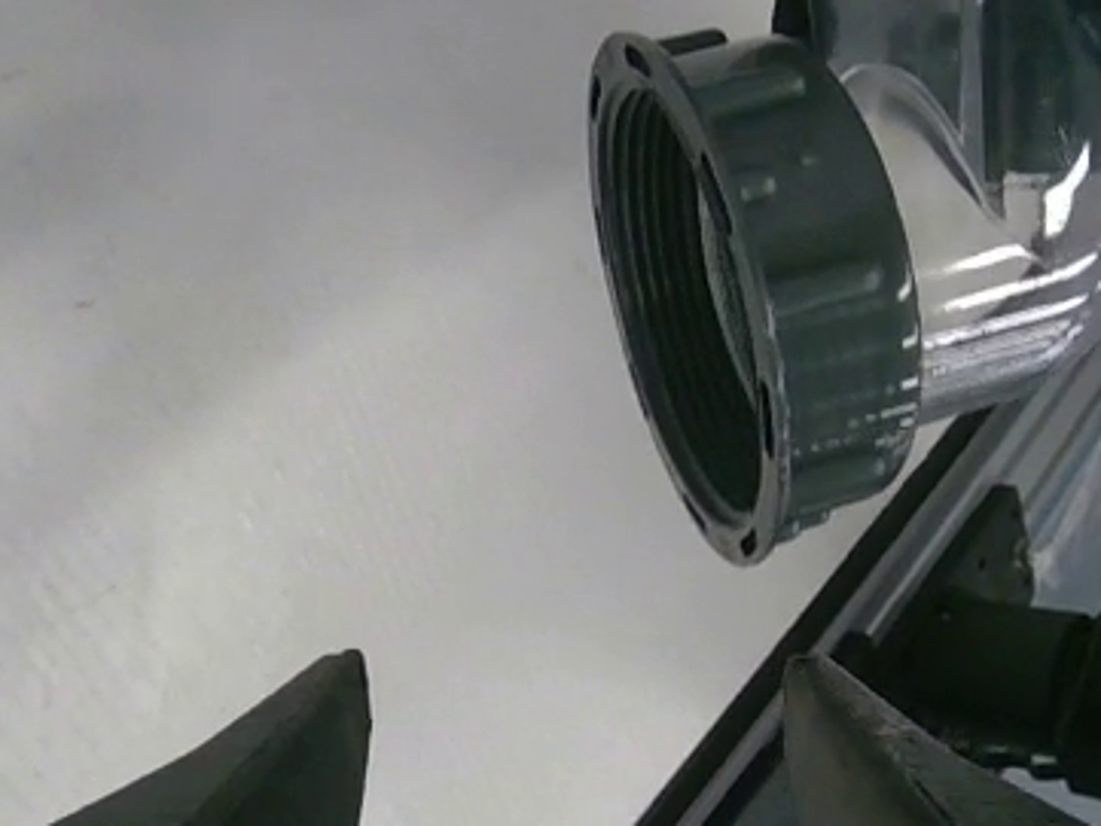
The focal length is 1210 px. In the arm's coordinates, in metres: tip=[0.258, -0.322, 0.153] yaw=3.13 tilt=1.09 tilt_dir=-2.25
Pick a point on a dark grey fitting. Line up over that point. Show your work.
Dark grey fitting: at (751, 233)
Going straight down, the gripper lands at: (30, 583)
Gap right in the image: about 0.007 m
Gap up in the image: about 0.053 m
Image right, in the arm's axes = (cos(yaw), sin(yaw)) = (cos(3.13), sin(3.13)) = (-1.000, 0.012)
Image up, in the arm's axes = (-sin(yaw), cos(yaw)) = (-0.012, -1.000)
Move = gap right * image right + gap up * image up = 0.007 * (-1.000, 0.012) + 0.053 * (-0.012, -1.000) = (-0.008, -0.053) m
New position = tip + move = (0.258, -0.322) + (-0.008, -0.053) = (0.250, -0.375) m
Length of the move = sqrt((-0.008)^2 + (-0.053)^2) = 0.054 m
Lined up to begin with (within 0.02 m)? 0.054 >= 0.02, so no
